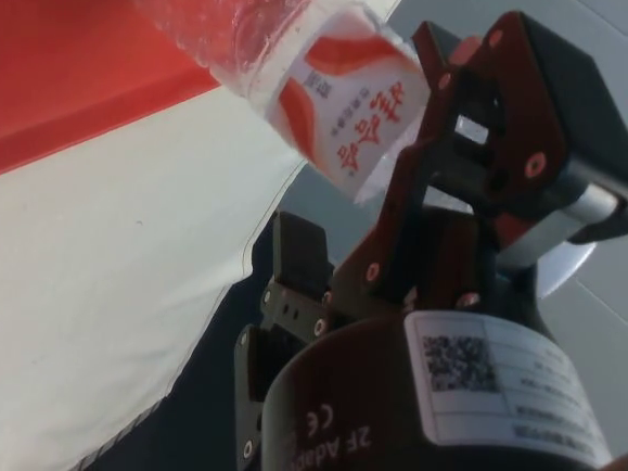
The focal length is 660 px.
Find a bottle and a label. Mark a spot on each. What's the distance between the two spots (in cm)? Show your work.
Bottle: pixel (279, 30), depth ~ 23.9 cm
Label: pixel (351, 93), depth ~ 23.0 cm
Gap in the image plane ~ 3.5 cm
Depth gap = 23.9 - 23.0 = 0.9 cm
Straight-line distance = sqrt(gap in the image plane**2 + depth gap**2) = sqrt(3.5**2 + 0.9**2) = 3.6 cm
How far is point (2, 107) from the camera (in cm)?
30.5
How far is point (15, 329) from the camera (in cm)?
49.5
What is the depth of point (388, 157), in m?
0.23
